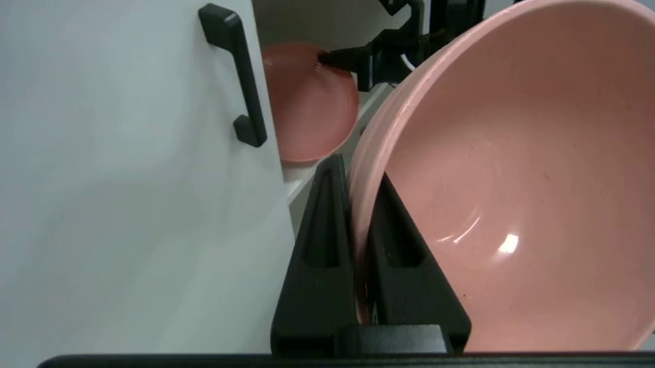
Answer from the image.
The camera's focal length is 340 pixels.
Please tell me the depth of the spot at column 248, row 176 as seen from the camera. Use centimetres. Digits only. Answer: 29.1
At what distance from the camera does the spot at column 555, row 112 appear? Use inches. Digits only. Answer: 5.6
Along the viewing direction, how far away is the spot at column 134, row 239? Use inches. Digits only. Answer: 8.1
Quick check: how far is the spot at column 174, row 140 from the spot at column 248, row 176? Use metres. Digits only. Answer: 0.093
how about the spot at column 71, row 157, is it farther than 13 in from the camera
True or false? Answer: False.
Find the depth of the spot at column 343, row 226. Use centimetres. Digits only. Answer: 8.5
